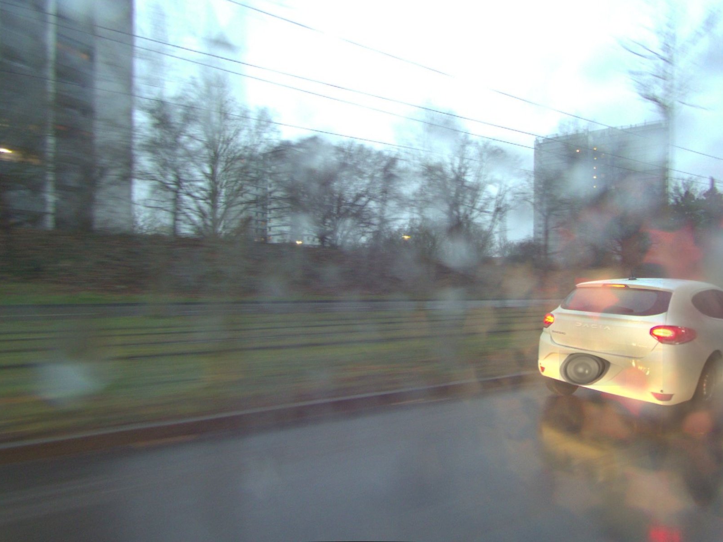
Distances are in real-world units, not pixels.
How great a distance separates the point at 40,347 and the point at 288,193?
69.4 ft

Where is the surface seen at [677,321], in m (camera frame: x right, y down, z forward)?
(3.05, 0.47, 4.27)

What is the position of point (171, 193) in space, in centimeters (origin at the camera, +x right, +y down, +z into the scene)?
(-1372, -541, 3219)

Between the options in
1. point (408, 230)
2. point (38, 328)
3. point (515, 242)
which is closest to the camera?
point (38, 328)

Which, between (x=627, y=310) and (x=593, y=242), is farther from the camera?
(x=593, y=242)

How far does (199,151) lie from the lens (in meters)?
5.20

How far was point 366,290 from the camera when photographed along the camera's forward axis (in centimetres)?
2831

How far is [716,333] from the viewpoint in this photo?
15.0 feet

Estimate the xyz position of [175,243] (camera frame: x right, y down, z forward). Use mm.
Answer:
(-11294, -1590, 27052)

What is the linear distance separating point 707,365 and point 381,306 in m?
14.1

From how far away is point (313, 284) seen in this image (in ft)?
89.3

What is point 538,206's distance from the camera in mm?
38995

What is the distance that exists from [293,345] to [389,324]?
4.17m

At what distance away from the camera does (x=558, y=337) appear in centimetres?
452

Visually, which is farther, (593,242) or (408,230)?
(593,242)

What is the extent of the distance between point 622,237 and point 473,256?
57.8 ft

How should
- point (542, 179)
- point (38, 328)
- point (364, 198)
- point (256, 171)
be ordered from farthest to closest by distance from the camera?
point (364, 198), point (542, 179), point (38, 328), point (256, 171)

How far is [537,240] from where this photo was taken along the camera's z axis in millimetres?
44028

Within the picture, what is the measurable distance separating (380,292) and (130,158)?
15481 millimetres

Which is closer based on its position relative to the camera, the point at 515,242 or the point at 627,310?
the point at 627,310

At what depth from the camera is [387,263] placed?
32977 millimetres

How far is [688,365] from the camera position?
4.22m

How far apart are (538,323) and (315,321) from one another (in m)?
8.10
